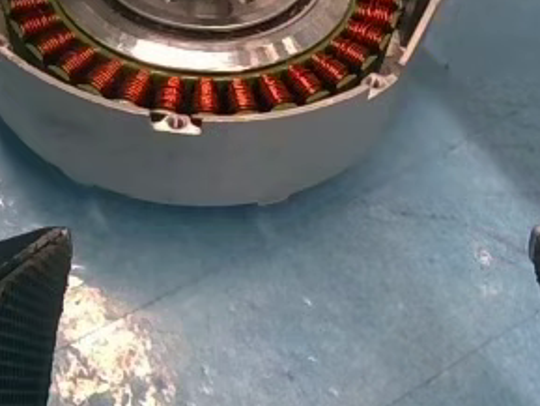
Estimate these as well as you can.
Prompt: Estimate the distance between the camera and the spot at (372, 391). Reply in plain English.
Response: Looking through the camera, the spot at (372, 391) is about 135 mm away.

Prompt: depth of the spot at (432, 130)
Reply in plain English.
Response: Looking through the camera, the spot at (432, 130) is about 168 mm away.

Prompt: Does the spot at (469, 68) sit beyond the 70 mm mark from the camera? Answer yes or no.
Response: yes

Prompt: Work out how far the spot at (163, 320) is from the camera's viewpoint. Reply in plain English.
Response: As far as I can tell, the spot at (163, 320) is 137 mm from the camera.

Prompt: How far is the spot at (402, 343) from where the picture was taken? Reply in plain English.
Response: The photo places the spot at (402, 343) at a depth of 141 mm.

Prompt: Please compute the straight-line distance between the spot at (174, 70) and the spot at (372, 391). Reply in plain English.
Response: From the spot at (174, 70) to the spot at (372, 391) it is 68 mm.

